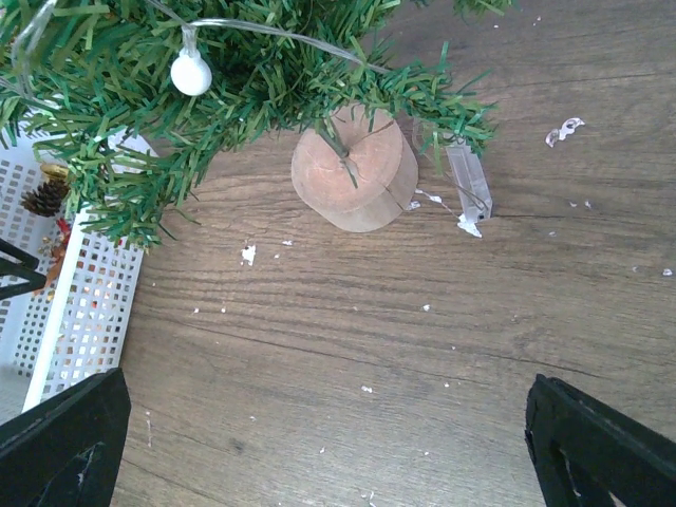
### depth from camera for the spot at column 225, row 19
148 millimeters

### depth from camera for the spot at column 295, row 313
363 millimeters

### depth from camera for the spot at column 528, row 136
319 millimeters

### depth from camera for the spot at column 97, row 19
131 millimeters

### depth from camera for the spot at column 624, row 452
67 millimeters

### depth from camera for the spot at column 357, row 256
353 millimeters

